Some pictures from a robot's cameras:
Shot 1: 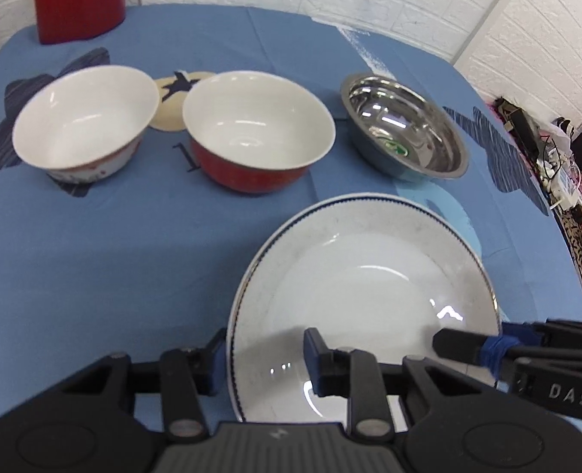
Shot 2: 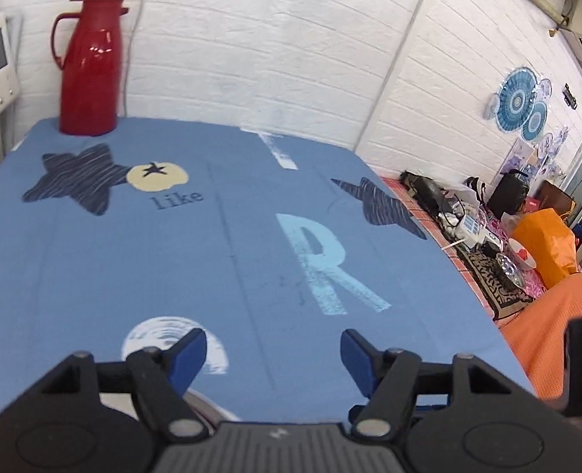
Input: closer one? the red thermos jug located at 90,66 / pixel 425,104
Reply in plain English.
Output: Between the red thermos jug located at 90,66 and pixel 425,104, the lens is nearest to the red thermos jug located at 90,66.
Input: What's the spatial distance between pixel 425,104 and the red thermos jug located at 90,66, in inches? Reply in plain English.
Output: A string stretched from pixel 425,104 to the red thermos jug located at 90,66 would measure 36.9 inches.
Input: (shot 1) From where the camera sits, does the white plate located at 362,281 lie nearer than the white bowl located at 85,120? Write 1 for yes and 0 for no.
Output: 1
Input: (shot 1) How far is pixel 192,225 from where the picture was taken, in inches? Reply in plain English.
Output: Pixel 192,225 sits 8.5 inches from the camera.
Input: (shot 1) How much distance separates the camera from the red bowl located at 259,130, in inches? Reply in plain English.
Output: From where the picture was taken, the red bowl located at 259,130 is about 10.0 inches away.
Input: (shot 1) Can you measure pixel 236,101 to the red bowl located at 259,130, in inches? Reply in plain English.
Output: The distance from pixel 236,101 to the red bowl located at 259,130 is 1.2 inches.
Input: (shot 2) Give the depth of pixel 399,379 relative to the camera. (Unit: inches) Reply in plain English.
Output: The distance between the lens and pixel 399,379 is 3.1 inches.
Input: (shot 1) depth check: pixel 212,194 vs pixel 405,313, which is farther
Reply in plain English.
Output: Of pixel 212,194 and pixel 405,313, the one farther from the camera is pixel 212,194.
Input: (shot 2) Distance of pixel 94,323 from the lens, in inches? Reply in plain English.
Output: The camera sees pixel 94,323 at a depth of 10.5 inches.
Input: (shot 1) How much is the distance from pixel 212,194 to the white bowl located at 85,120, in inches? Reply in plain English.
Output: The distance of pixel 212,194 from the white bowl located at 85,120 is about 5.1 inches.
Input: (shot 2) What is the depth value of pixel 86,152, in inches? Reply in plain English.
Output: Along the camera's viewing axis, pixel 86,152 is 19.2 inches out.
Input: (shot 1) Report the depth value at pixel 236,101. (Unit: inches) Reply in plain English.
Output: The distance between the lens and pixel 236,101 is 9.3 inches.
